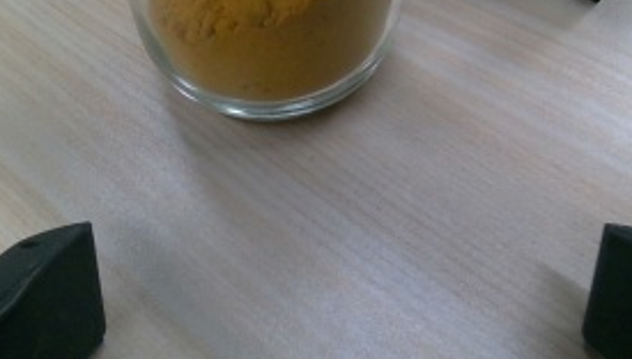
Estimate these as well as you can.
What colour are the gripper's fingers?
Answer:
Black or very dark grey
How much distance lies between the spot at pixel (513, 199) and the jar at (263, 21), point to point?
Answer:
6.3 cm
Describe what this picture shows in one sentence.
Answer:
A clear glass container of yellow-brown powder stands on a light wood-grain surface, with two dark gripper fingers at the lower left and right edges.
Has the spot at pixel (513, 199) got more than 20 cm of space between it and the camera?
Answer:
No
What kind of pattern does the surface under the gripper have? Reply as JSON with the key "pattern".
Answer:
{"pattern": "wood grain"}
